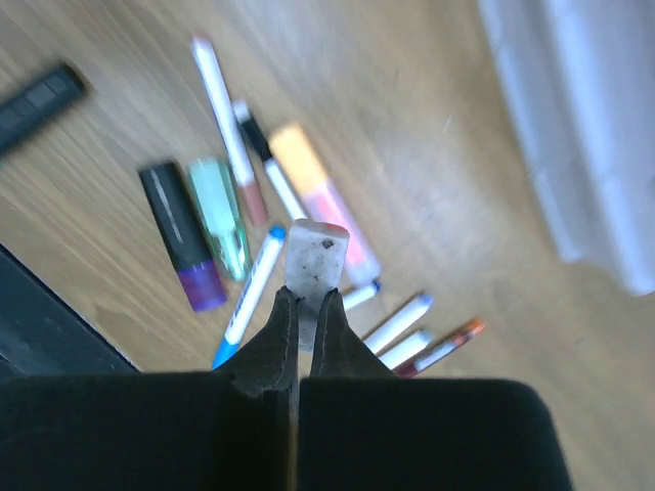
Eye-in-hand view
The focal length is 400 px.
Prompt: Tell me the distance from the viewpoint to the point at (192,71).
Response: 25.3 cm or so.

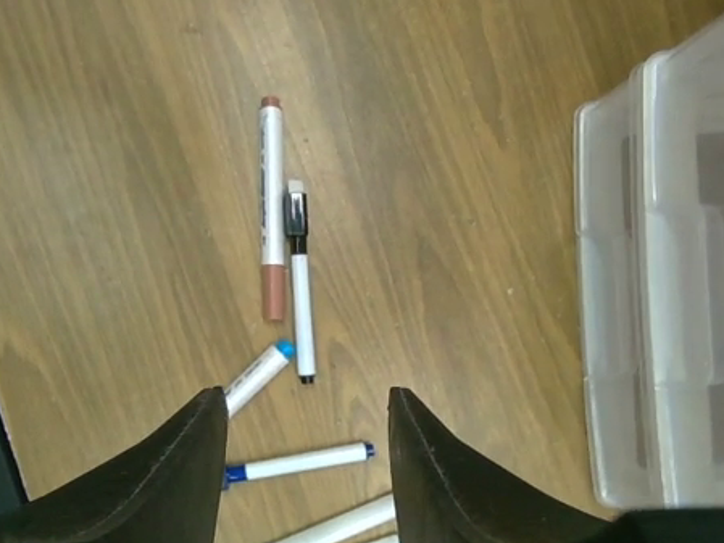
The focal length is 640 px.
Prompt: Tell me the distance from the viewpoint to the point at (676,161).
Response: 29.1 cm or so.

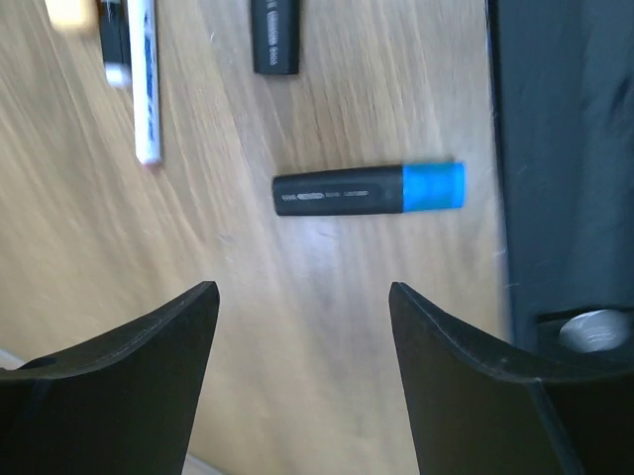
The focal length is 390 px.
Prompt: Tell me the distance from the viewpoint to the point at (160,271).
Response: 26.0 cm or so.

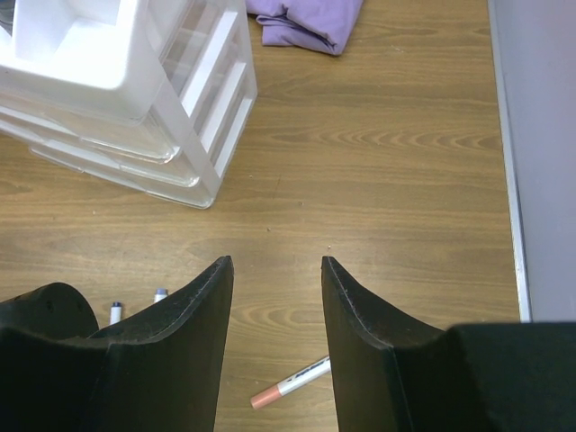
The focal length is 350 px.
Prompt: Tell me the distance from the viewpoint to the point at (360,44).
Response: 46.7 cm or so.

